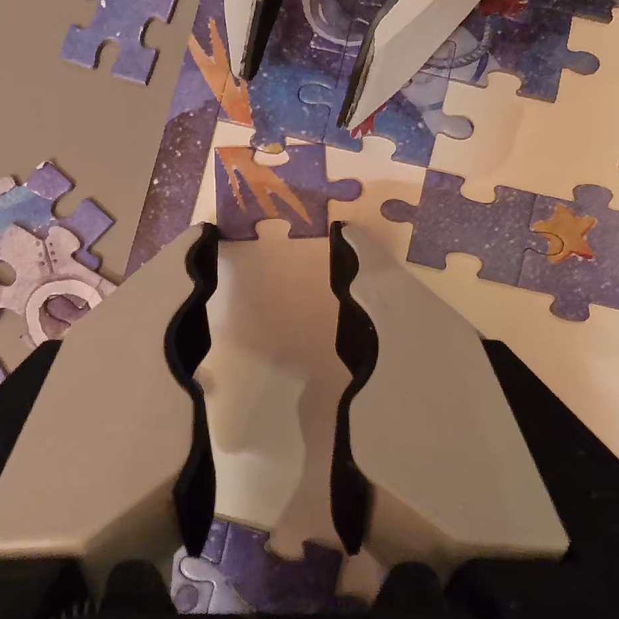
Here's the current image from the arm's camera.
Prompt: So how far away from us is the point at [463, 229] in this picture?
A. 30.1 cm B. 8.0 cm C. 4.1 cm D. 15.5 cm
Response: D

Prompt: Estimate the camera's range to the point at [484, 472].
A. 7.4 cm B. 3.8 cm C. 14.4 cm D. 27.8 cm
Response: A

Prompt: The point at [514, 435] — depth?
A. 4.3 cm B. 8.0 cm
Response: B

